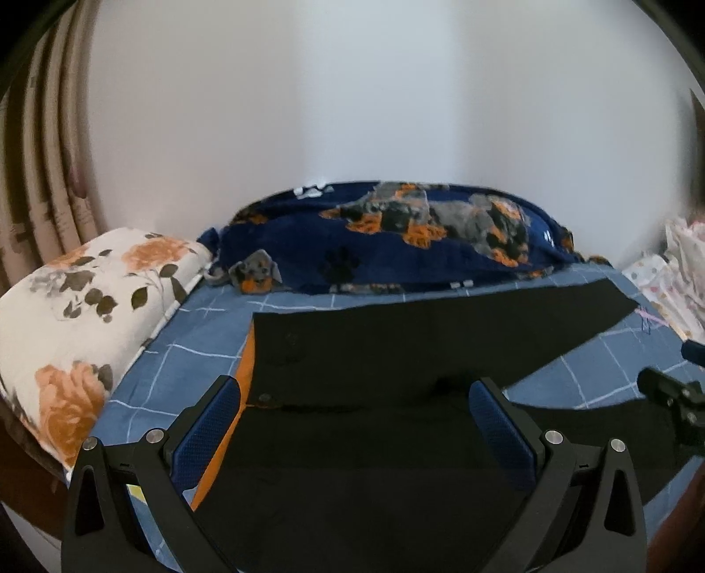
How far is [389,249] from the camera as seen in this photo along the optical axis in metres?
0.469

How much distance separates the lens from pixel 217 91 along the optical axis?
0.443 metres

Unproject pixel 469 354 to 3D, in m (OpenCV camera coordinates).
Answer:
(0.157, 0.076, 0.340)

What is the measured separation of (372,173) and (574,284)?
54.5cm

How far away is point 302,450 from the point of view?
22.7 cm

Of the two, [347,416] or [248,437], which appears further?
[347,416]

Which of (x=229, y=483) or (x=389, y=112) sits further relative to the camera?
(x=389, y=112)

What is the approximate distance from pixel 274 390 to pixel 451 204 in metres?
0.473

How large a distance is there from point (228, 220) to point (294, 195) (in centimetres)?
20.1

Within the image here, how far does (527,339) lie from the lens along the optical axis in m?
0.361

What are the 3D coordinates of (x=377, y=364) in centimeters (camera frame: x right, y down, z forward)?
(2.9, 8.0, 32.5)

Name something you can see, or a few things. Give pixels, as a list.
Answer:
- pillow [87, 308]

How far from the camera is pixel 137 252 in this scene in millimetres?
493

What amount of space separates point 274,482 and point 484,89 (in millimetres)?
797

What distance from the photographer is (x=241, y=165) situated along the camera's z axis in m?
0.557

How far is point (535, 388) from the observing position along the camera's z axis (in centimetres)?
28.7

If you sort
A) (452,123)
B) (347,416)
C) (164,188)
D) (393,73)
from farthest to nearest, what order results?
(164,188), (452,123), (393,73), (347,416)

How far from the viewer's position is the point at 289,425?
9.79 inches
